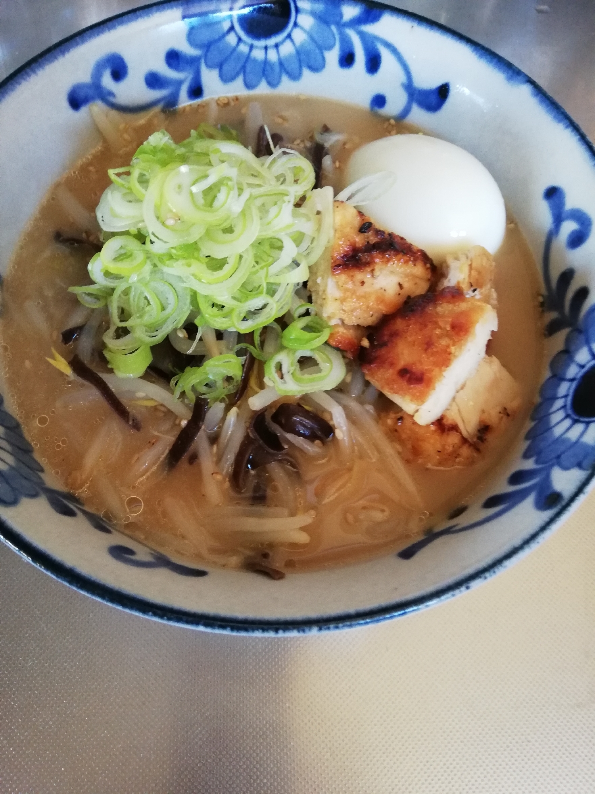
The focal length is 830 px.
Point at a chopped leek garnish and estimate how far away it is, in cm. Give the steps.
Position in the image: (206, 248)
Opposite edges: (106, 355), (296, 153)
Size in pixels = √((296 - 106)² + (355 - 153)²) = 277 px
Real size ≈ 8.3 cm
Distance = focal length · real size / size in pixels = 830 · 8.3 / 277 = 24.9 cm
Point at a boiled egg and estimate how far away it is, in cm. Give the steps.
Position in the image: (431, 194)
Opposite edges: (355, 150), (503, 234)
Size in pixels = √((503 - 355)² + (234 - 150)²) = 170 px
Real size ≈ 5.6 cm
Distance = focal length · real size / size in pixels = 830 · 5.6 / 170 = 27.3 cm
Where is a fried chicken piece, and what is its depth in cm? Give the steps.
Position in the image: (460, 421)
Opposite edges: (403, 455), (517, 384)
Size in pixels = √((517 - 403)² + (455 - 384)²) = 134 px
Real size ≈ 4.1 cm
Distance = focal length · real size / size in pixels = 830 · 4.1 / 134 = 25.4 cm
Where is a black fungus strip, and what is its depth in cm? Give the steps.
Position in the image: (258, 451)
Opposite edges: (234, 490), (272, 430)
Size in pixels = √((272 - 234)² + (490 - 430)²) = 71 px
Real size ≈ 2.2 cm
Distance = focal length · real size / size in pixels = 830 · 2.2 / 71 = 25.7 cm
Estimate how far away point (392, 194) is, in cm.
27.3
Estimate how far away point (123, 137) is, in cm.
30.5
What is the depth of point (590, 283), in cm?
25.2
